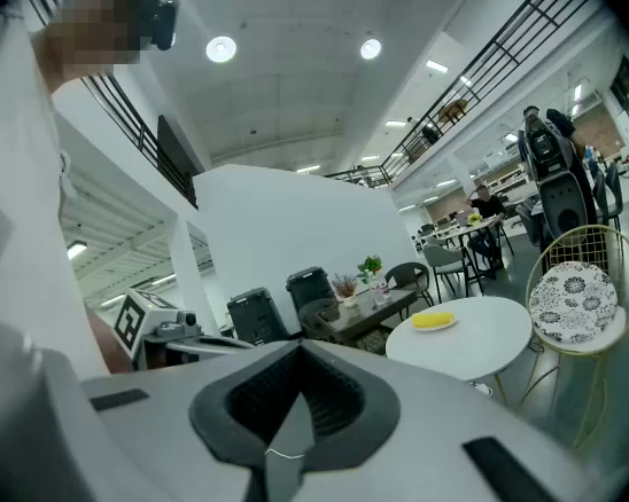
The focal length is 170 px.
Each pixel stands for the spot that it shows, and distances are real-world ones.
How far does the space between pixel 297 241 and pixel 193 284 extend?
182.1cm

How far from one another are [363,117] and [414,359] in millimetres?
7371

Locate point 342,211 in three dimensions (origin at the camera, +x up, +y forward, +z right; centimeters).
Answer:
(78.7, 339.9, 55.8)

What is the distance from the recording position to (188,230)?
2483 millimetres

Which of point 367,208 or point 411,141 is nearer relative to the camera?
point 367,208

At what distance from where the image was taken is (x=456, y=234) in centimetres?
206.0

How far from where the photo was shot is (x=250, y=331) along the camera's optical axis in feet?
6.514

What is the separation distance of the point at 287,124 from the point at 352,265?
5278 millimetres

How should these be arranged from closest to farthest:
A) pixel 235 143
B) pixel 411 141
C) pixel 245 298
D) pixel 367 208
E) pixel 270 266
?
pixel 245 298 → pixel 270 266 → pixel 367 208 → pixel 411 141 → pixel 235 143

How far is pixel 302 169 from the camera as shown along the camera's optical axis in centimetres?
722.0

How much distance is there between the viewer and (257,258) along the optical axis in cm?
288.8

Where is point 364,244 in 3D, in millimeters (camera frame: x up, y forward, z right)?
(127, 3318, 968)

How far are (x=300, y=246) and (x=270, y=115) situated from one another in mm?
4600

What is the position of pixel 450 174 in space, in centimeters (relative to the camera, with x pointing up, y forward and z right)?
(264.7, 490.1, 465.3)

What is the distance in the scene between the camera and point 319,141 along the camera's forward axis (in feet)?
20.604

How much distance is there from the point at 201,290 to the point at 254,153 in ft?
19.086

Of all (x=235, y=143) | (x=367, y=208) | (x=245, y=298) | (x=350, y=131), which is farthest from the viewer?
(x=350, y=131)

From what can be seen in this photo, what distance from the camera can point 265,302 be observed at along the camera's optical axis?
2143 mm

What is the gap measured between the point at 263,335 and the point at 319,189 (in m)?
2.818

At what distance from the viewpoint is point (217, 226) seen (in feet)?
9.507

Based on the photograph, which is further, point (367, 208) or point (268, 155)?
point (268, 155)

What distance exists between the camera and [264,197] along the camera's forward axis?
3.176m
